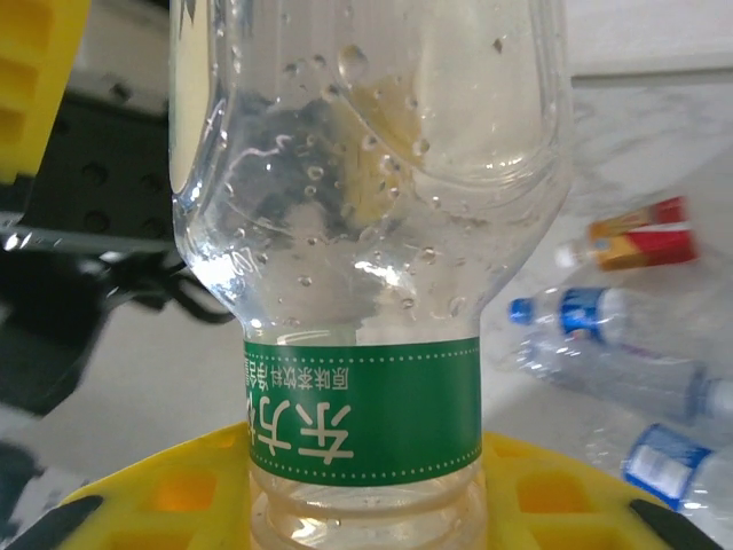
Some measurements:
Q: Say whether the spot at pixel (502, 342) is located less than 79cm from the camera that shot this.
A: yep
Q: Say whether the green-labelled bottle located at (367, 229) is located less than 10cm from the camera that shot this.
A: yep
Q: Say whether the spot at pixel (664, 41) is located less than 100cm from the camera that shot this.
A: yep
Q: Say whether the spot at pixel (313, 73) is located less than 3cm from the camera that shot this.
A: nope
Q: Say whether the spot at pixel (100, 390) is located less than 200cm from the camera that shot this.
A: yep
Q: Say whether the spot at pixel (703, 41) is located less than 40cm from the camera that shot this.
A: nope
